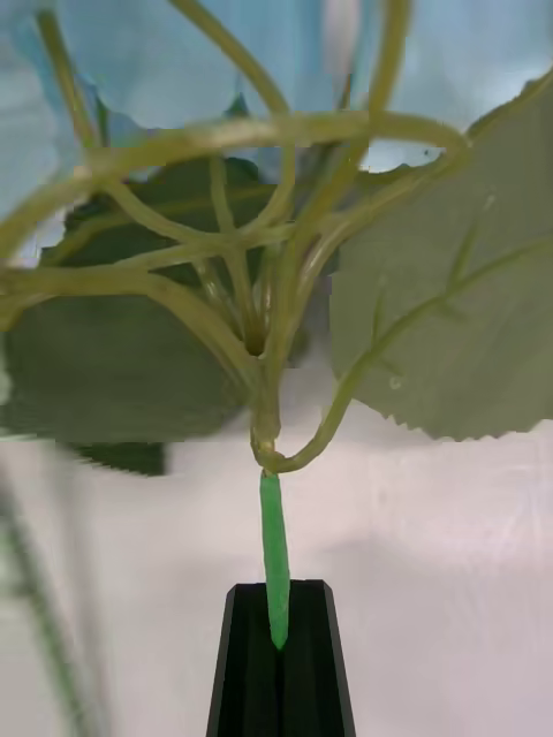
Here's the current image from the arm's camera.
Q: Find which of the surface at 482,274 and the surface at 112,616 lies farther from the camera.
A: surface at 112,616
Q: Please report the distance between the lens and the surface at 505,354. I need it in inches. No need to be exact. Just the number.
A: 4
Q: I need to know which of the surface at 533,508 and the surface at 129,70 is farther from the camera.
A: surface at 533,508
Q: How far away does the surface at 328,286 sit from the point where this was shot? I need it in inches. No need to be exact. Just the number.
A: 4
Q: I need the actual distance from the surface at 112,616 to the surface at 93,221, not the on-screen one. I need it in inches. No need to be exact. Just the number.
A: 5
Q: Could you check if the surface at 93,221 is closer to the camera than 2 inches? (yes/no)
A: no
